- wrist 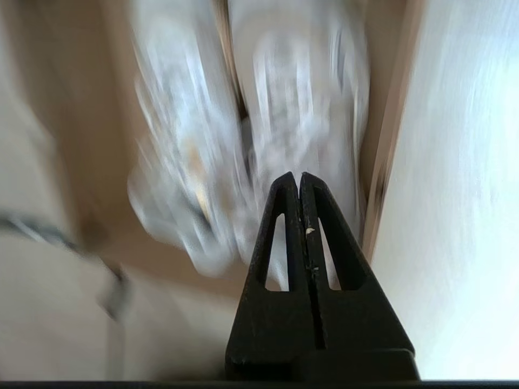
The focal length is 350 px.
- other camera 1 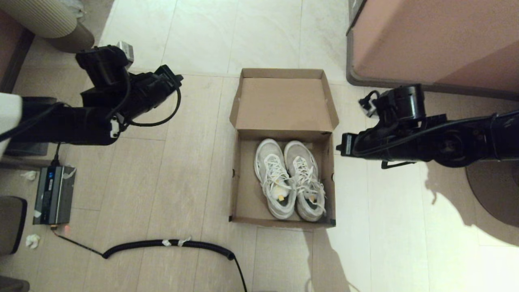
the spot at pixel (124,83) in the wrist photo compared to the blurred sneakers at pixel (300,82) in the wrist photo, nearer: The blurred sneakers at pixel (300,82) in the wrist photo.
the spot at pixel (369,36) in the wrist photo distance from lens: 30.4 cm.
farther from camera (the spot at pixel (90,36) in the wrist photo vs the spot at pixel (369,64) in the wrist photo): The spot at pixel (90,36) in the wrist photo.
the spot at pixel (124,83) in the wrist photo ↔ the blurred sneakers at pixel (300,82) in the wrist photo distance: 21.4 cm.
